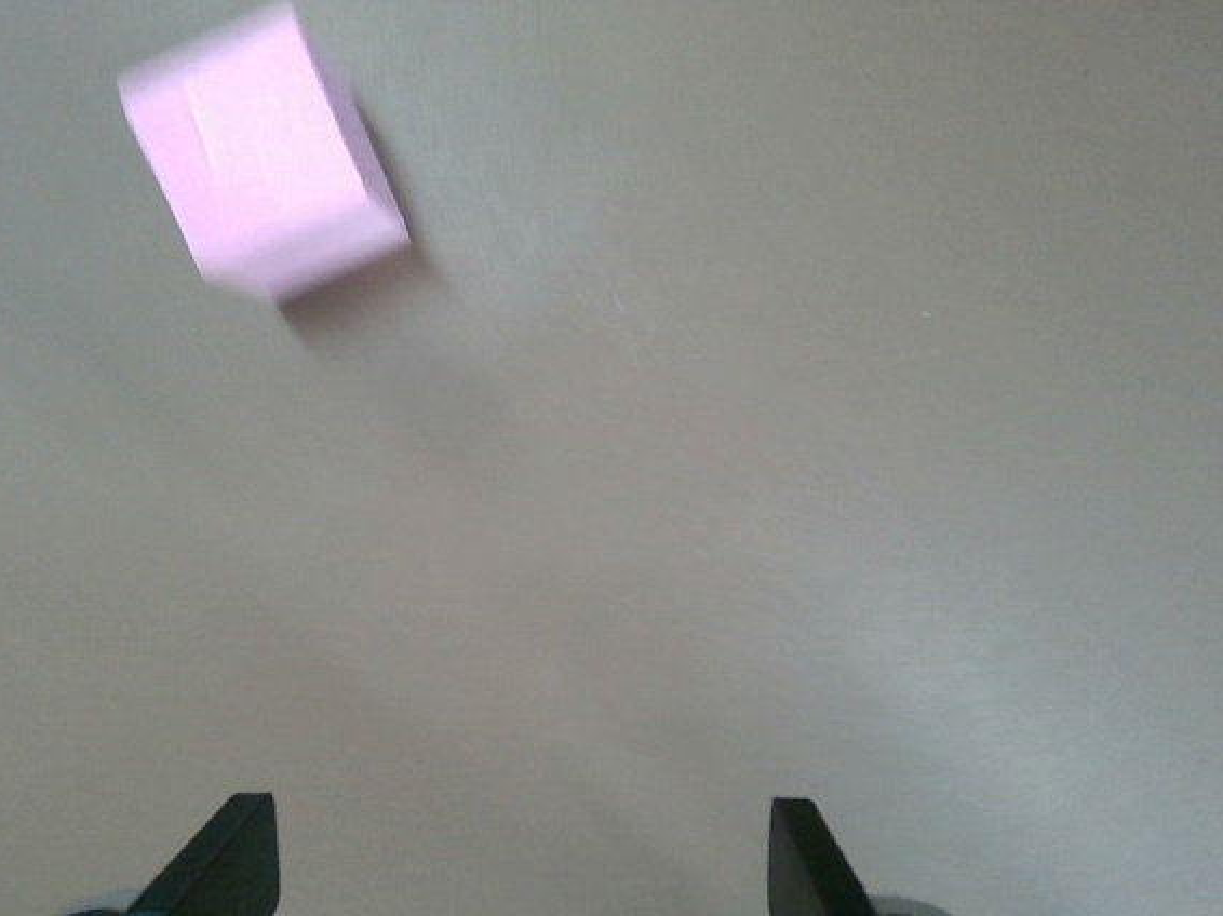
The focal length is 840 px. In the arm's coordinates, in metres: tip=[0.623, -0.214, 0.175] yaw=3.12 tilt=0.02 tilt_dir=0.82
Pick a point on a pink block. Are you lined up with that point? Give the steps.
Pink block: at (253, 139)
Where the gripper would land: (556, 634)
Offset right in the picture ~ -0.090 m
Offset up in the picture ~ 0.177 m
Picture right, in the arm's axes = (cos(yaw), sin(yaw)) = (cos(3.12), sin(3.12)) = (-1.000, 0.022)
Picture up, in the arm's axes = (-sin(yaw), cos(yaw)) = (-0.022, -1.000)
Move = offset right * picture right + offset up * picture up = -0.090 * (-1.000, 0.022) + 0.177 * (-0.022, -1.000) = (0.086, -0.179) m
Goal = tip + move = (0.623, -0.214) + (0.086, -0.179) = (0.709, -0.393) m
Length of the move = sqrt(0.086**2 + (-0.179)**2) = 0.199 m
Lined up (within 0.02 m)? 0.199 >= 0.02, so no
